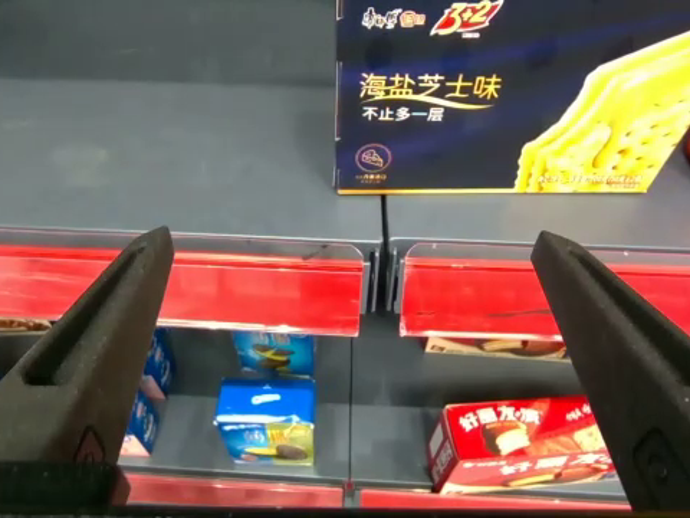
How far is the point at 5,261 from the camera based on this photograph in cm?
21.9

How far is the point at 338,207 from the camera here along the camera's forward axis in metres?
0.23

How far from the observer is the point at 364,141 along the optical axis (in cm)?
21.5

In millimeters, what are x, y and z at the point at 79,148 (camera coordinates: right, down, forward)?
(-157, -65, 266)

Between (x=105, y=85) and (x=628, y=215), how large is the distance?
0.33 metres

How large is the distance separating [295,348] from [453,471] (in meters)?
0.20

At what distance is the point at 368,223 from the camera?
8.96 inches

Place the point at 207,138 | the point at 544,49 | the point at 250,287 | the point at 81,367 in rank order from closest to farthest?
the point at 81,367 → the point at 544,49 → the point at 250,287 → the point at 207,138

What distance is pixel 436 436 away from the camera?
486mm

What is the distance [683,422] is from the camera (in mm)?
74

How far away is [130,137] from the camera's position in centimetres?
27.4

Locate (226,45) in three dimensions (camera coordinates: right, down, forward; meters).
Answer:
(-0.090, -0.161, 0.346)

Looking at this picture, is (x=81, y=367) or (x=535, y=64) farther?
(x=535, y=64)

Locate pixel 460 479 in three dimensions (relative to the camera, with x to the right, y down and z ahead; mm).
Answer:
(113, 218, 463)

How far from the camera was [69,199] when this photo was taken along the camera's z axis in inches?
9.34

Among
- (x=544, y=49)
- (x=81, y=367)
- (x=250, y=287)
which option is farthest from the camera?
(x=250, y=287)

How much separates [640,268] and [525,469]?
0.32m

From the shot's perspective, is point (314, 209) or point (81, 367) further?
point (314, 209)

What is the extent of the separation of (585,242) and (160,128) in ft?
0.80

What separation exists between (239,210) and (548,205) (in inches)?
6.07

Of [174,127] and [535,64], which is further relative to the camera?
[174,127]

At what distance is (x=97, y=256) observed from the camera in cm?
22.0

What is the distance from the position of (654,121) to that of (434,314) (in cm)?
12.8
